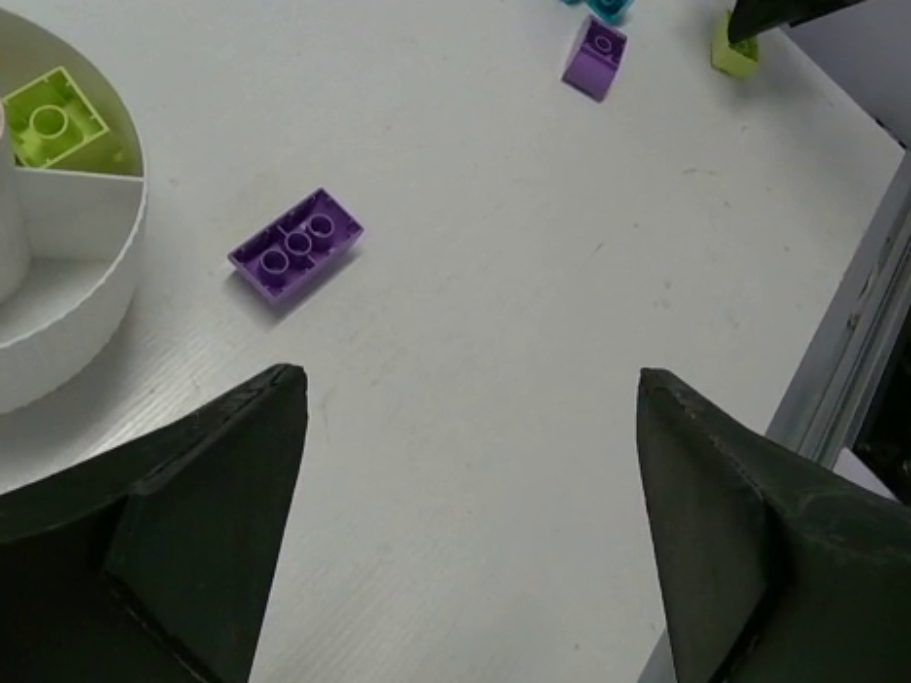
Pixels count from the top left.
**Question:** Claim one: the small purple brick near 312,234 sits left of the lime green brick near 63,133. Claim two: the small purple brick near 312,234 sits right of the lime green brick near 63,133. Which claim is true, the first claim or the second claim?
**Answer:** the second claim

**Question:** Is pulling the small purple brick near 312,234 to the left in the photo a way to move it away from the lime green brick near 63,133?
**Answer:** no

